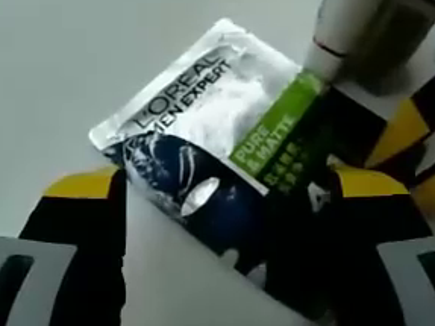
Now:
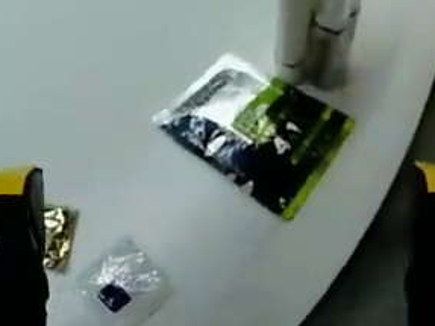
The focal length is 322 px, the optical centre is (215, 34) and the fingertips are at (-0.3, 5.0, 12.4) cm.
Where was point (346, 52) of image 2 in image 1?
[422, 37]
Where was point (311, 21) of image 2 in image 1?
out of view
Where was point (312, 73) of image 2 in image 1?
[365, 65]
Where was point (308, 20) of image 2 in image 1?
out of view
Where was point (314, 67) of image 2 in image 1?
[372, 56]
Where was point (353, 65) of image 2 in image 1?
[428, 59]
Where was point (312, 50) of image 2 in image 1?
[377, 29]
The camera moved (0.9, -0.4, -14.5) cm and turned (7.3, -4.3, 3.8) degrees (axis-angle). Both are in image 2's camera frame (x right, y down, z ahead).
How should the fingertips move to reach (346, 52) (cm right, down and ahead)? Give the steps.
In image 1: (422, 37)
Lens distortion: too large to triangulate
Depth by eye ≈ 30.5 cm
Right of the camera ≈ 13.1 cm
Down from the camera ≈ 1.8 cm
From the fingertips = (right, down, depth) − fingertips = (13.1, 1.8, 30.5) − (-0.3, 5.0, 12.4) = (13.4, -3.2, 18.1) cm
If I closed now, would that point be between the fingertips? no
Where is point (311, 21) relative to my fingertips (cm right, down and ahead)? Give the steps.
In image 1: out of view, so can't triangulate
Depth by eye ≈ 27.0 cm
Right of the camera ≈ 8.3 cm
Down from the camera ≈ -1.1 cm
From the fingertips = (right, down, depth) − fingertips = (8.3, -1.1, 27.0) − (-0.3, 5.0, 12.4) = (8.6, -6.1, 14.6) cm
If I closed now, would that point be between the fingertips? no
